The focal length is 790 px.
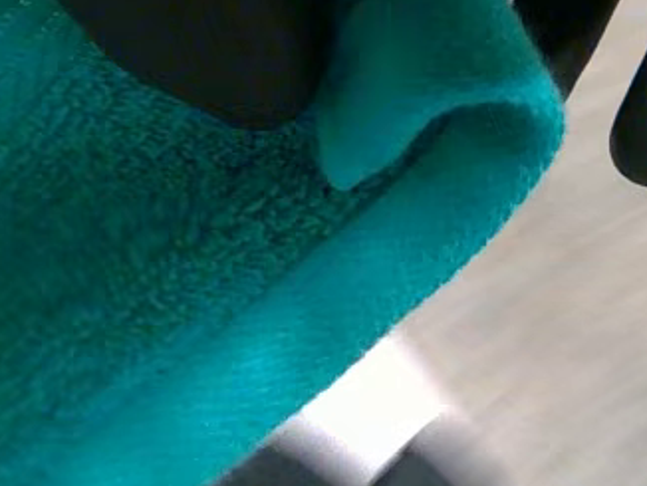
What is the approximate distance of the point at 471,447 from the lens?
2.107 feet

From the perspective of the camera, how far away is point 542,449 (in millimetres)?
624

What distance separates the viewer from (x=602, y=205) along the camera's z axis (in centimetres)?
55.9

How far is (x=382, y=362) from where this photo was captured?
2.112 feet

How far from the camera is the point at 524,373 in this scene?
61.1 cm

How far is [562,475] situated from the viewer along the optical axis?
62.5cm

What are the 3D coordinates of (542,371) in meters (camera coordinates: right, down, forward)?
(0.171, 0.100, 0.607)

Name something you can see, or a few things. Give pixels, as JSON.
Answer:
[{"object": "towel", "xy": [26, 286]}]

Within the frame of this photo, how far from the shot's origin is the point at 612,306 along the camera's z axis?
0.578 m

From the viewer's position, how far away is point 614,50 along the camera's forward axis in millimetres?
528
